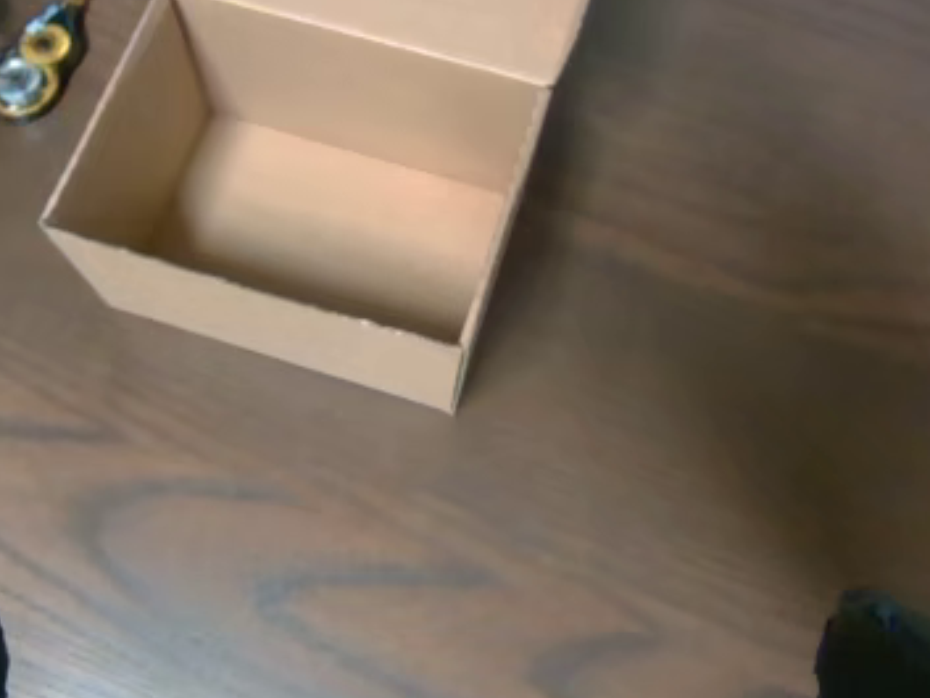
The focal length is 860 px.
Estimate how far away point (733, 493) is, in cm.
42.1
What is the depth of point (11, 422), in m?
0.436
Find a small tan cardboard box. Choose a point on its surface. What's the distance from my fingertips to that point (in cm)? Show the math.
Where the fingertips would meet: at (396, 657), depth ≈ 9.5 cm
Small tan cardboard box: at (280, 214), depth ≈ 47.3 cm
Forward = object depth - fingertip depth = 47.3 - 9.5 = 37.8 cm
Right of the fingertips ≈ -6.5 cm
Down from the fingertips ≈ -10.6 cm
Total distance = sqrt(forward^2 + right^2 + down^2) = sqrt(37.8^2 + (-6.5)^2 + (-10.6)^2) = 39.8 cm
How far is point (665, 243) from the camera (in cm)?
46.6
